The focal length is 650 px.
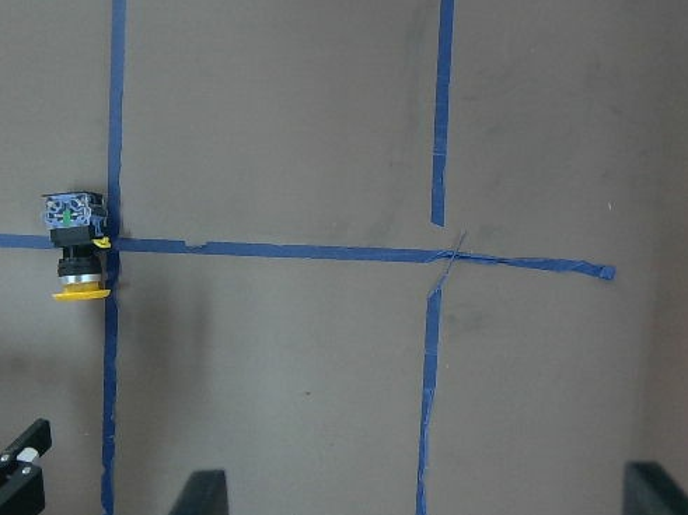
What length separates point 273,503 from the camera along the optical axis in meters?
0.51

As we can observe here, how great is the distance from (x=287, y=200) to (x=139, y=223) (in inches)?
4.45

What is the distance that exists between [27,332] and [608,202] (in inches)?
17.73

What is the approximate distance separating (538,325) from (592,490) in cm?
13.6

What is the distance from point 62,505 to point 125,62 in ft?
1.13

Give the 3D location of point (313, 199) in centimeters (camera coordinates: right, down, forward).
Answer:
(-2.3, -4.4, 48.7)

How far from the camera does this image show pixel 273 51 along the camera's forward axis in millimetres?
479

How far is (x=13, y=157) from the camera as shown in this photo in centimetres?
49.5

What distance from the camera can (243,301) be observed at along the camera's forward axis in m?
0.50

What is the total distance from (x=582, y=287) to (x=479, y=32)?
0.20 meters

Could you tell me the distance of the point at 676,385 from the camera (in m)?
0.49

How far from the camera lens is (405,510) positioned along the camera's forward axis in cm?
50.3

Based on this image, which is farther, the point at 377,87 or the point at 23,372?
the point at 23,372

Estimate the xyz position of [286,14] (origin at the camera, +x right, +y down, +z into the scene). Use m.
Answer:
(-0.042, -0.178, 0.476)

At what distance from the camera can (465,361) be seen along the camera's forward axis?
49.2 centimetres

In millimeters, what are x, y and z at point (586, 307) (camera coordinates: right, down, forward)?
(183, 38, 484)

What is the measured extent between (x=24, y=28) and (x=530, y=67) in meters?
0.37

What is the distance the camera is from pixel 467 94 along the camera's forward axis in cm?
47.5

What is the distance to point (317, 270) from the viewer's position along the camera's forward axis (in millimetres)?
492

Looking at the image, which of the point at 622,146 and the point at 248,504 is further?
the point at 248,504
